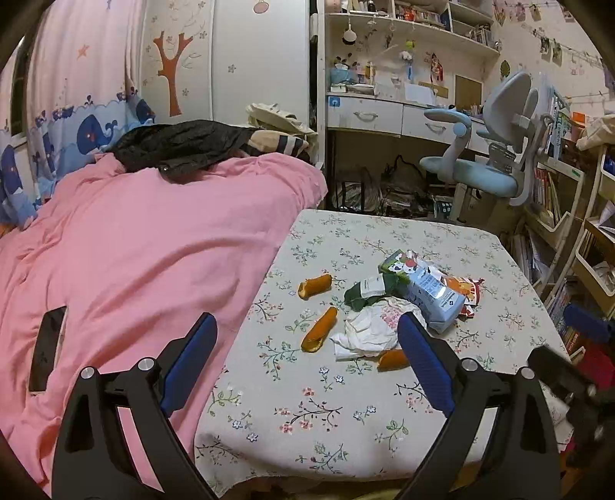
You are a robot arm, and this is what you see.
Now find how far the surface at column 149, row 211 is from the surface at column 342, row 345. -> 42.2 centimetres
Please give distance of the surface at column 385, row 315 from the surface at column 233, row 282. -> 20.0 centimetres
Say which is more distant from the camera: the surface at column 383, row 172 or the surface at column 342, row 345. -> the surface at column 383, row 172
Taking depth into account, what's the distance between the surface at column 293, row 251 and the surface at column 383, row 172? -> 152.9 centimetres
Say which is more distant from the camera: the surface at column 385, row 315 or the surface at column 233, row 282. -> the surface at column 233, row 282
